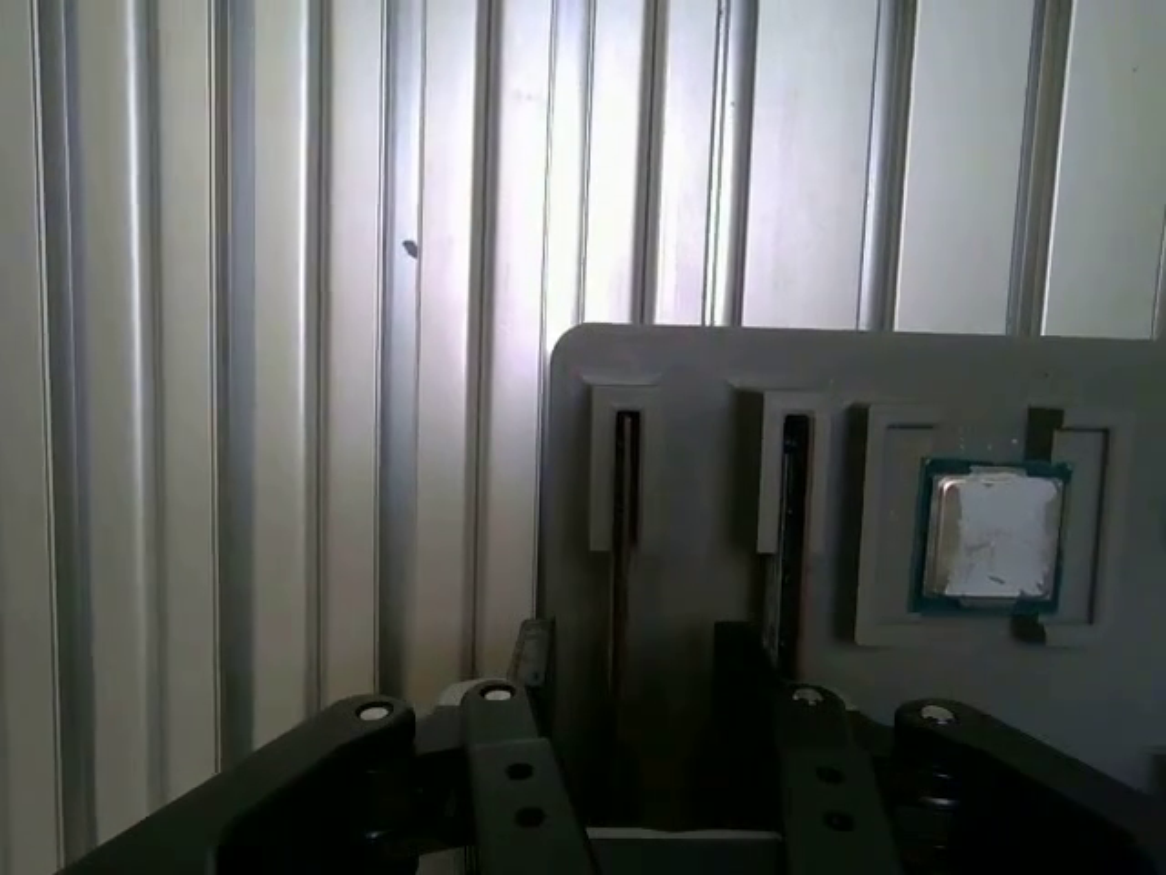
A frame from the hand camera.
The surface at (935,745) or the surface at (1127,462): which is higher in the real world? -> the surface at (935,745)
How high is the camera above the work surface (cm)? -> 18.2 cm
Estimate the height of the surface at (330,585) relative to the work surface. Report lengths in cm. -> 0.0 cm
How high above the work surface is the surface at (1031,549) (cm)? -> 2.0 cm
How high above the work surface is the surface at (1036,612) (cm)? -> 1.7 cm
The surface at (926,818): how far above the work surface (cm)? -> 8.8 cm
